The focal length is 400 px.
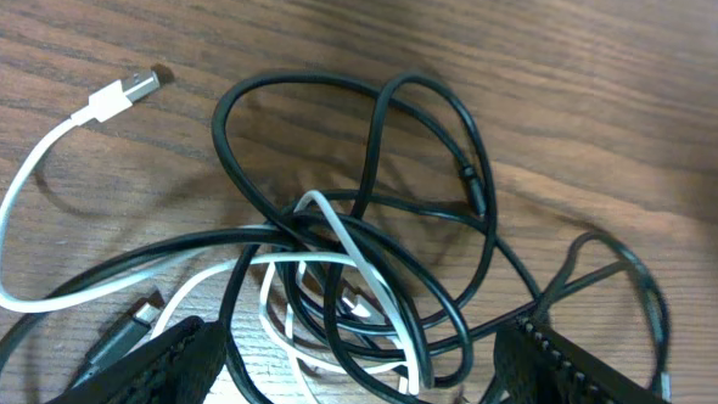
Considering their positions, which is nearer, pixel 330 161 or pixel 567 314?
pixel 330 161

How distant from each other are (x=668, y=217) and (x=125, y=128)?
0.948 feet

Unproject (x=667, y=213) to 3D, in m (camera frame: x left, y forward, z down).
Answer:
(-0.183, 0.230, 0.007)

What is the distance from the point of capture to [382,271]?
13.5cm

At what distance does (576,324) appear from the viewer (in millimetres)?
213

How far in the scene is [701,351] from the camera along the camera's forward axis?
0.774ft

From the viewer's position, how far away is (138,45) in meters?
0.160

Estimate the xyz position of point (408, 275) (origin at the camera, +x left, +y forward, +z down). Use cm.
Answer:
(-2.3, 18.8, 3.5)

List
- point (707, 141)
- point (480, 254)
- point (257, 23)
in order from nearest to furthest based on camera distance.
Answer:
point (257, 23) → point (480, 254) → point (707, 141)

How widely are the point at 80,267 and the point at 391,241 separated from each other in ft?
0.397

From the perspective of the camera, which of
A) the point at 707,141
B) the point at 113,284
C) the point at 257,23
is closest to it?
the point at 113,284

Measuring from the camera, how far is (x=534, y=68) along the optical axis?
208 mm

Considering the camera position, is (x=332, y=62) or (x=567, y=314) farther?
(x=567, y=314)

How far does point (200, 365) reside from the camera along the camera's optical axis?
0.091m

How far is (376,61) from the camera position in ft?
0.608

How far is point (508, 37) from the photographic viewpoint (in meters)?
0.204

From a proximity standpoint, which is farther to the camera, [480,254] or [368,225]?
[480,254]

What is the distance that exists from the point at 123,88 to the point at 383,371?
0.539 feet

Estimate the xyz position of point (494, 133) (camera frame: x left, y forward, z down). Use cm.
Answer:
(-6.9, 20.1, -3.5)

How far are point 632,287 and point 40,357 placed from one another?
0.287 metres

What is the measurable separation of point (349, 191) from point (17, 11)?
145mm

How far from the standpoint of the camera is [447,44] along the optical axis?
0.639ft

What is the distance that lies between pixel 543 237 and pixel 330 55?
0.143 metres
